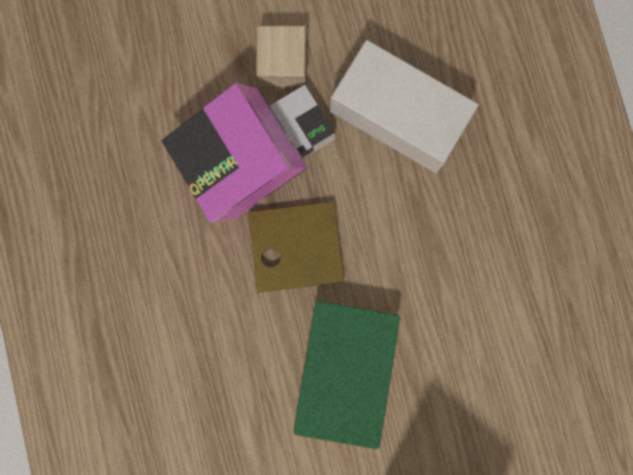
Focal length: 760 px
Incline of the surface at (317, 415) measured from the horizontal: 0 degrees
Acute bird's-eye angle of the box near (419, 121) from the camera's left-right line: 31 degrees
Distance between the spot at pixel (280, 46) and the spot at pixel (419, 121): 5in
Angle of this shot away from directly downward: 6 degrees
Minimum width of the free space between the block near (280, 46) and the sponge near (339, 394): 7in
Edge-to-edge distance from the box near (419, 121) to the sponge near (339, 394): 4in
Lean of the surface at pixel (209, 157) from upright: 70 degrees
